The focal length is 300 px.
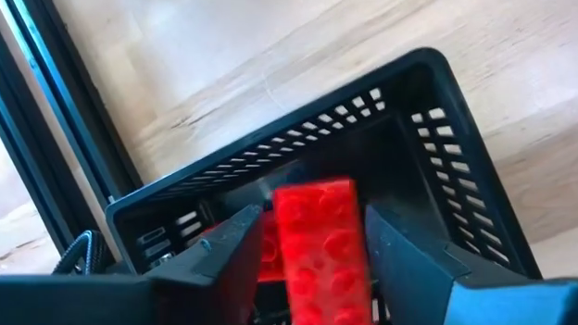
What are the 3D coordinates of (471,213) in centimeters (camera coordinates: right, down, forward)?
(7.0, 2.0, 11.3)

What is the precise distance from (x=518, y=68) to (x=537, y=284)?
12.6cm

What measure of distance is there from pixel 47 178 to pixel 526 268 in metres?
0.273

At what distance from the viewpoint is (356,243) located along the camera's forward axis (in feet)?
0.367

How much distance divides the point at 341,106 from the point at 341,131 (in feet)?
0.113

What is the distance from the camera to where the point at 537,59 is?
5.07 inches

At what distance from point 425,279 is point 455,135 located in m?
0.052

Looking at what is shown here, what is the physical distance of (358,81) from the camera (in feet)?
0.329

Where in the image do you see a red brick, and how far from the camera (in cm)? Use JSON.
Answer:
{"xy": [317, 243], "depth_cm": 11.4}

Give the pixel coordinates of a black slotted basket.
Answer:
[429, 144]

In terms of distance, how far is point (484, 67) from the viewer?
0.135 meters

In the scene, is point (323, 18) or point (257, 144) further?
point (323, 18)

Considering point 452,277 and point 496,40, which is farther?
point 496,40

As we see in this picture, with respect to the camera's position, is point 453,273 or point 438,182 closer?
point 453,273

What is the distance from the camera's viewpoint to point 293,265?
116mm

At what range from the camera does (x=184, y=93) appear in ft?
0.606

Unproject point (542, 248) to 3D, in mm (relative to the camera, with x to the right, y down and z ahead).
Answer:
(119, 41, 138)

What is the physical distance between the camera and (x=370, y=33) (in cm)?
14.8

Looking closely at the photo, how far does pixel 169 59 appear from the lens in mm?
184
